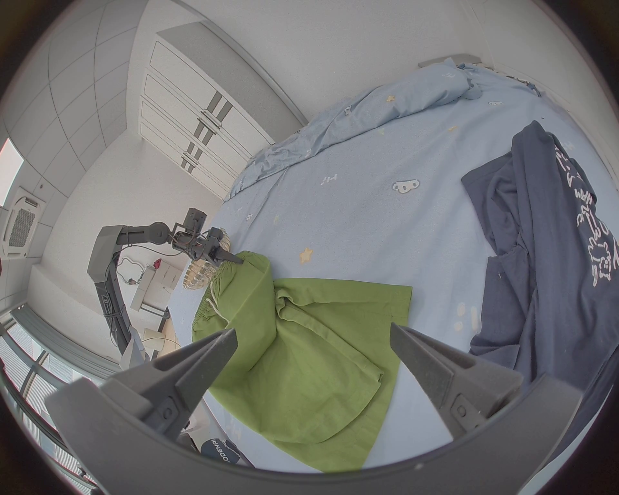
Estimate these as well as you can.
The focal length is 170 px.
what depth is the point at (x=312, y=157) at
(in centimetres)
62.2
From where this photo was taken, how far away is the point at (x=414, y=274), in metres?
0.198
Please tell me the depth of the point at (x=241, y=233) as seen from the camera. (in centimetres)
64.1
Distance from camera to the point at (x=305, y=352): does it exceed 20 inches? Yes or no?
No
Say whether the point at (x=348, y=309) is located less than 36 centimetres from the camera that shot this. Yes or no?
Yes
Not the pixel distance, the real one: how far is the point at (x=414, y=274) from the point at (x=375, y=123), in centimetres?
51.7
